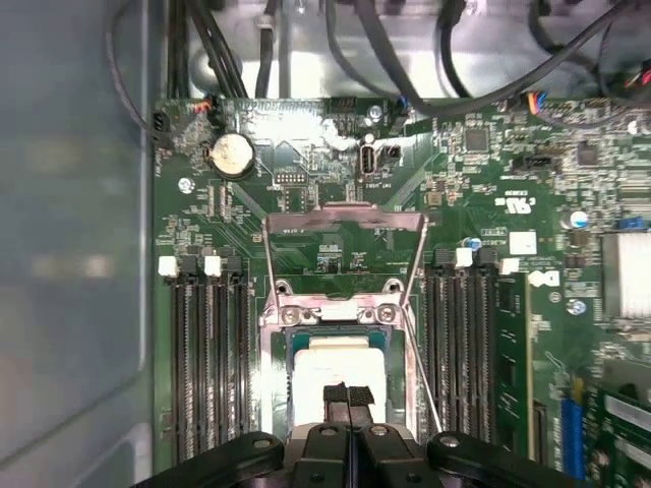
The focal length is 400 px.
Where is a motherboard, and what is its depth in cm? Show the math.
Pixel: (353, 241)
Endpoints: (153, 284), (643, 283)
Apparent span = sqrt((643 - 153)^2 + (284 - 283)^2) = 490 px
Physical span ≈ 24.1 cm
Distance from the camera = focal length * physical span / apparent span = 400 * 24.1 / 490 = 19.7 cm
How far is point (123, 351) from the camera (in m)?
0.174
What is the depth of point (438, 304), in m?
0.200
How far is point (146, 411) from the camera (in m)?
0.194
